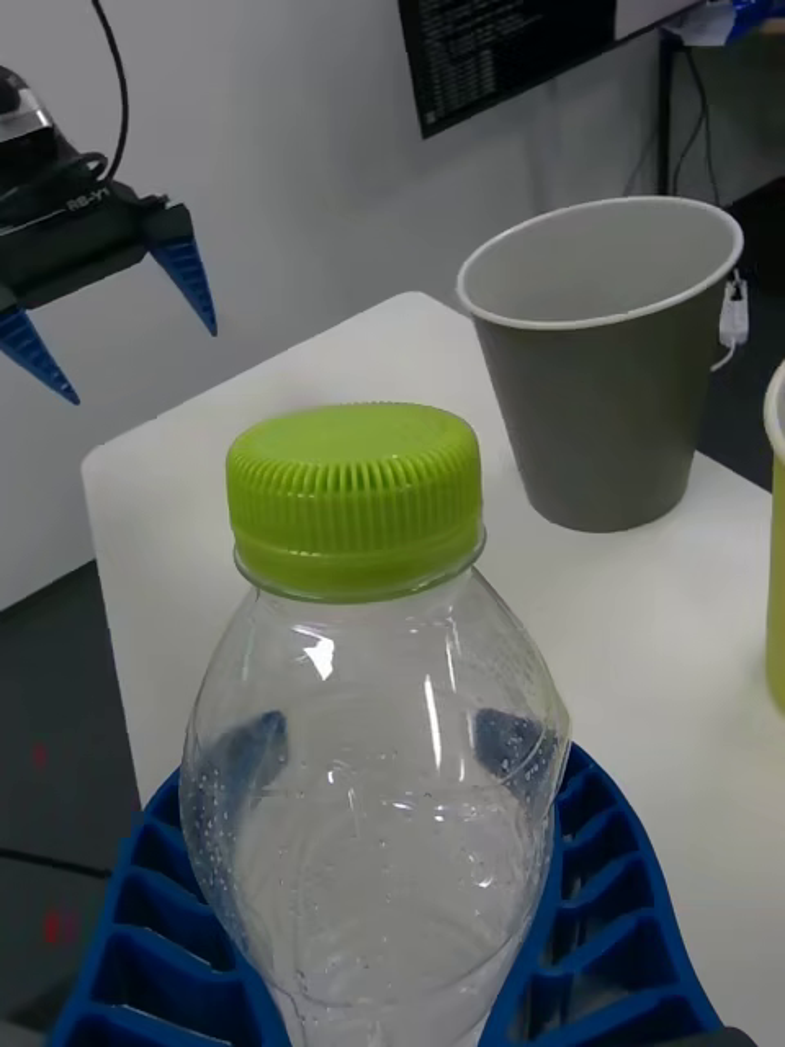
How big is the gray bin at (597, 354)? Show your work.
True size ≈ 27.3 cm
Edge pixels: (580, 206), (681, 498)
Apparent size = √((681 − 580)² + (498 − 206)²) = 309 px
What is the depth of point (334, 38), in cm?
155.8
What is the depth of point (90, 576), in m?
1.954
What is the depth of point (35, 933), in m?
1.234
